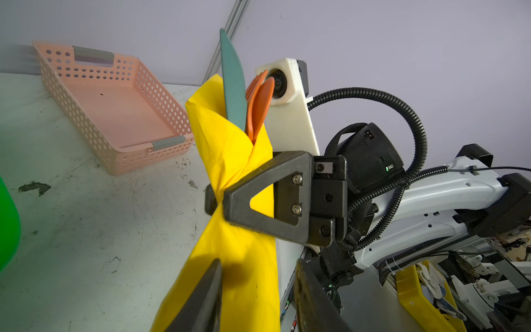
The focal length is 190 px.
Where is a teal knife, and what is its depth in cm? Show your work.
Location: (231, 66)
Opposite edges: (223, 81), (244, 79)
Size in the image = sqrt((244 - 223)^2 + (81 - 79)^2) = 21 px
Physical size: about 1.3 cm
Depth = focal length * physical size / size in the image = 190 * 1.3 / 21 = 11.8 cm
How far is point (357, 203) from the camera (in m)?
0.213
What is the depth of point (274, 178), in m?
0.119
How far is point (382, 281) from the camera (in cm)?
64.5
